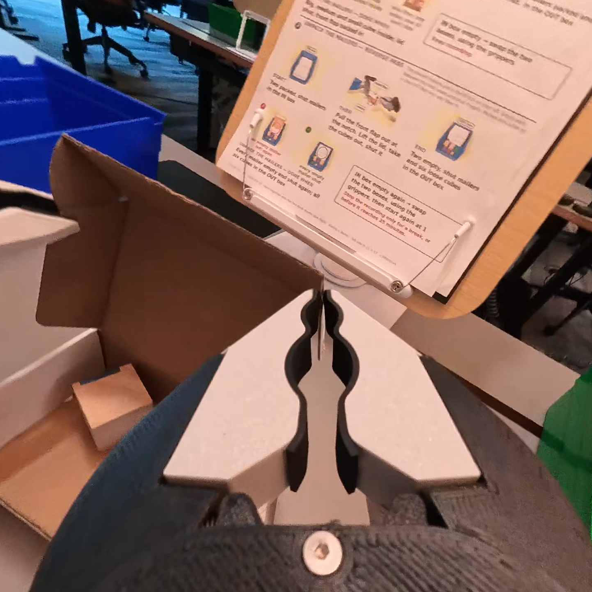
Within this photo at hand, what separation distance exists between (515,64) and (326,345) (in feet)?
1.040

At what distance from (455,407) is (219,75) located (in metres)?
2.291

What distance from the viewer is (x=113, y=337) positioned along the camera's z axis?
256 millimetres

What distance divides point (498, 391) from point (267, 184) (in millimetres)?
374

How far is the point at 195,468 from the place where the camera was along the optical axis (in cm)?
6.5

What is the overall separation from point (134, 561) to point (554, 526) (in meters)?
0.068

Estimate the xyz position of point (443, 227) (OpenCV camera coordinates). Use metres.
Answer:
(0.144, -0.065, 0.316)

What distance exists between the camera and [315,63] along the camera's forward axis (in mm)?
362

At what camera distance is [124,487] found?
0.062 meters

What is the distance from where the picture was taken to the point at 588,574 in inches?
1.73

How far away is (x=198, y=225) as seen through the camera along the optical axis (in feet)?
0.633

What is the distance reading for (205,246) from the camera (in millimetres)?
209

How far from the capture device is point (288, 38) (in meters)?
0.373

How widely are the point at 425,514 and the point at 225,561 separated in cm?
3.4

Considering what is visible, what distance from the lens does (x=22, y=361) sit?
0.286m

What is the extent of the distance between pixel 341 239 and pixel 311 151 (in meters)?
0.098

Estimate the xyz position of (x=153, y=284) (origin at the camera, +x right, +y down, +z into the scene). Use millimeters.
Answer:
(-93, -6, 231)

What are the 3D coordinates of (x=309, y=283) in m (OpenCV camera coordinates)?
(0.008, -0.006, 0.167)
